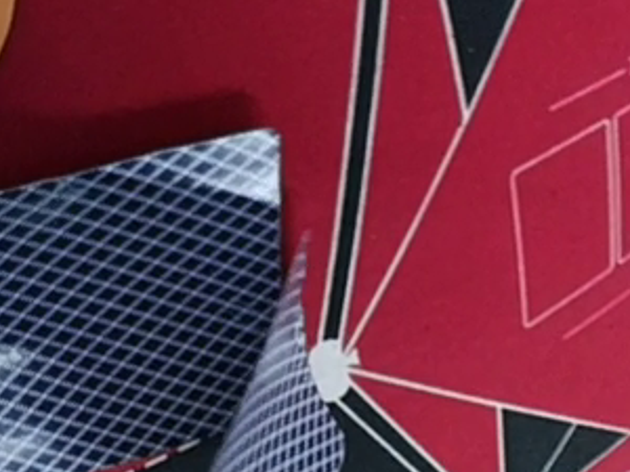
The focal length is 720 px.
[request] What is the depth value of the spot at pixel (517, 319)?
[reply] about 178 mm
[request] What is the depth value of the spot at pixel (45, 105)?
[reply] about 106 mm
[request] What is the depth value of the spot at pixel (521, 452)?
[reply] about 203 mm
